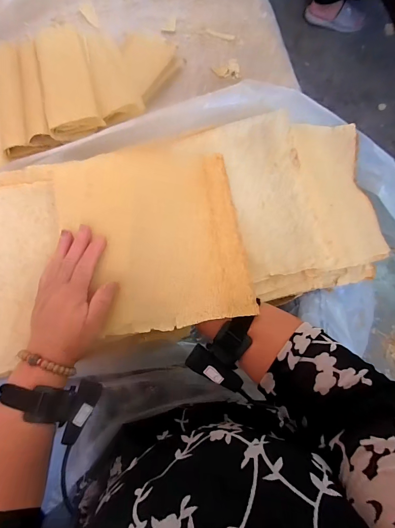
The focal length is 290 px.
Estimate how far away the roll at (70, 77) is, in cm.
59.7
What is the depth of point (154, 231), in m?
0.350
